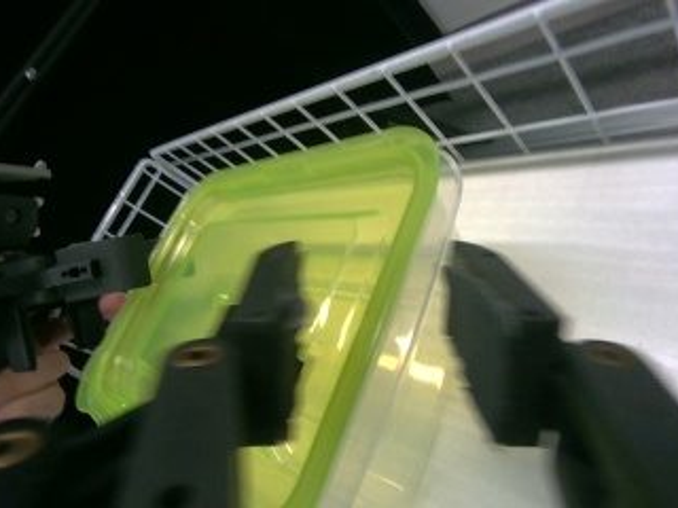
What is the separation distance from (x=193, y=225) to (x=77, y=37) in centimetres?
100.1

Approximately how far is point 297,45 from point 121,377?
4.265 feet

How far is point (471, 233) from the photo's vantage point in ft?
0.52

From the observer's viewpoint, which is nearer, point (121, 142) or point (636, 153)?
point (636, 153)

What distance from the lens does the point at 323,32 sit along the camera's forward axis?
1.24 m

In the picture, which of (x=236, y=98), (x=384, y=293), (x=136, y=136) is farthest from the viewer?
(x=236, y=98)

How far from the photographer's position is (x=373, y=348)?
96mm

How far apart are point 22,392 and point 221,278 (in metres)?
0.14

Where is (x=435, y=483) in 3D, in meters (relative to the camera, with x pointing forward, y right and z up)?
(0.124, 0.026, -0.062)

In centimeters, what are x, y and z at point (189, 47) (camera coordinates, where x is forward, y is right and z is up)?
(112.4, -36.7, 50.8)

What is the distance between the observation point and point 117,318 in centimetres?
20.1

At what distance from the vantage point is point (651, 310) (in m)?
0.11

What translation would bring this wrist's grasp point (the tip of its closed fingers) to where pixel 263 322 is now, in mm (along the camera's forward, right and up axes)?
(-35, -21, -5)

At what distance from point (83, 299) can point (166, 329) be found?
47 mm

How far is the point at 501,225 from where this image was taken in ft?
0.50

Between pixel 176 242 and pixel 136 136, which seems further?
pixel 136 136

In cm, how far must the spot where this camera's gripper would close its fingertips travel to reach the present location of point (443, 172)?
3.2

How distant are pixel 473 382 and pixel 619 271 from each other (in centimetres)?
6.5

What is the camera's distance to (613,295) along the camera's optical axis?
0.387ft

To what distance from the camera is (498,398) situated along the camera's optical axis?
72 millimetres

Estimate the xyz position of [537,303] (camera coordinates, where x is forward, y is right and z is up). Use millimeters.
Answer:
(71, 31, -8)

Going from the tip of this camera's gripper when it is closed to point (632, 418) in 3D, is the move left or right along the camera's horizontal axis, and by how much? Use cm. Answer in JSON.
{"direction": "right", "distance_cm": 2.7}

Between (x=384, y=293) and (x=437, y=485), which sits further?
(x=437, y=485)

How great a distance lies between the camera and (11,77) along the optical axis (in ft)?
2.95

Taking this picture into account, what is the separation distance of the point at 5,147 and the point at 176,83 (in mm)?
397

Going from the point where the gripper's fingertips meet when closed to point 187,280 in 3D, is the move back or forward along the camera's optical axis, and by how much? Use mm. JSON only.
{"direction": "forward", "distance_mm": 86}

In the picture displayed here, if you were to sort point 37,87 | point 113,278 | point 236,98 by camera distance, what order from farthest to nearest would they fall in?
1. point 236,98
2. point 37,87
3. point 113,278
